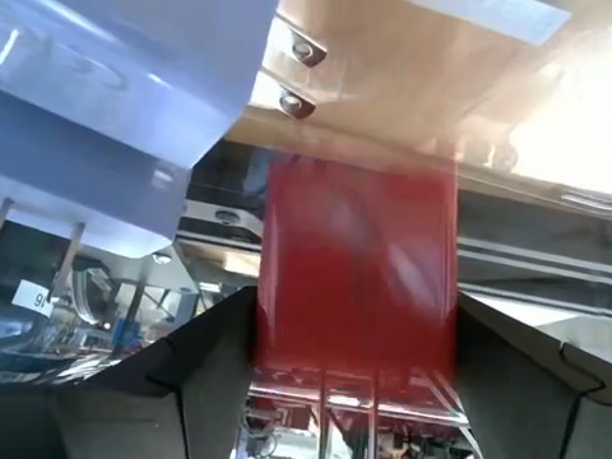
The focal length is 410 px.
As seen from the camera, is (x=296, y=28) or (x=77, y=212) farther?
(x=296, y=28)

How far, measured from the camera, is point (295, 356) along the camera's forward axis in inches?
3.41

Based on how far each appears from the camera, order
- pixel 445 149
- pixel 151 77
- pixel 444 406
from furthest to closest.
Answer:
pixel 445 149 > pixel 444 406 > pixel 151 77

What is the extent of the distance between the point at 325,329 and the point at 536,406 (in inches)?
1.59

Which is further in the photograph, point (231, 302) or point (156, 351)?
point (231, 302)

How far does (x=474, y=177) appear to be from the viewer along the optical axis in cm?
15.3

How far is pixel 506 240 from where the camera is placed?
0.549 feet

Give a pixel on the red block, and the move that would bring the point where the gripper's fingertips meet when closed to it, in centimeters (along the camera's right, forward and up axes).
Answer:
(357, 255), offset (0.0, -1.9, 1.4)

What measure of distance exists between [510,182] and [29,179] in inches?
5.84

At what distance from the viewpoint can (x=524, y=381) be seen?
0.07 m

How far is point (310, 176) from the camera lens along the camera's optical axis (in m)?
0.09

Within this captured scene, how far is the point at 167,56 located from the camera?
0.198 ft

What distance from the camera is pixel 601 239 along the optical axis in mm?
171

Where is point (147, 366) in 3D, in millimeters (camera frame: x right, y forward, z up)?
(-25, 63, -21)

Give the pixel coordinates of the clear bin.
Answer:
(77, 115)

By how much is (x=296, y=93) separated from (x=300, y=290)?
6.4 cm

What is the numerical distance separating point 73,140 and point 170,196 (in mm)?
20

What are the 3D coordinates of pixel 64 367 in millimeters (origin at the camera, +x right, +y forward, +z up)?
(-98, 165, -56)

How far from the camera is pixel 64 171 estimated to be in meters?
0.07
